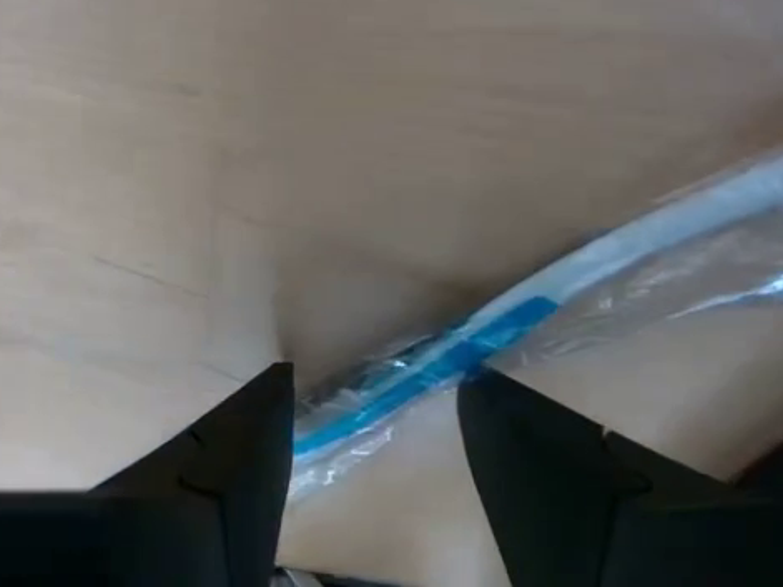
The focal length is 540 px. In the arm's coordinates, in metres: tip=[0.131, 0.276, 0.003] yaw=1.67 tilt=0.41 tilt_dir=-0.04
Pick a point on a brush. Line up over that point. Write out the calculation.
Brush: pixel (456, 363)
Where the gripper would land: (375, 376)
Offset right in the picture ≈ 0.016 m
Offset up in the picture ≈ 0.005 m
Picture right, in the arm's axes = (cos(yaw), sin(yaw)) = (cos(1.67), sin(1.67)) = (-0.099, 0.995)
Picture up, in the arm's axes = (-sin(yaw), cos(yaw)) = (-0.995, -0.099)
Move = offset right × picture right + offset up × picture up = 0.016 × (-0.099, 0.995) + 0.005 × (-0.995, -0.099) = (-0.007, 0.015) m
New position = tip + move = (0.131, 0.276) + (-0.007, 0.015) = (0.124, 0.291) m
Distance to move = √((-0.007)² + 0.015²) = 0.017 m
Already lined up (within 0.02 m)? 0.017 < 0.02, so yes
